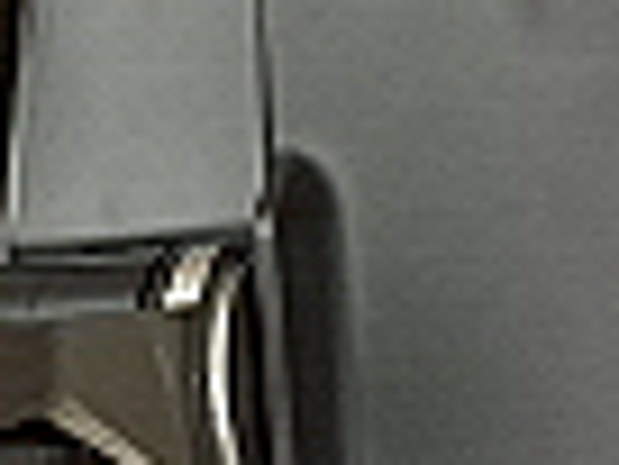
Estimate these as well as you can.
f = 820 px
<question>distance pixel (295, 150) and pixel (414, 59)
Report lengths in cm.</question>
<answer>7.6 cm</answer>
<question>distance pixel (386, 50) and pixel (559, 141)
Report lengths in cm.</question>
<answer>9.6 cm</answer>
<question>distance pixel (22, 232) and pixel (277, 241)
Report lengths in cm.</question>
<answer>17.7 cm</answer>
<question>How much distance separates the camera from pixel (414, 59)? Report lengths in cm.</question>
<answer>43.2 cm</answer>
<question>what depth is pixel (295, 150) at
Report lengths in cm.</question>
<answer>43.6 cm</answer>
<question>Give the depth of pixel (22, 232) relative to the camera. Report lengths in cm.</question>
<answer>50.0 cm</answer>
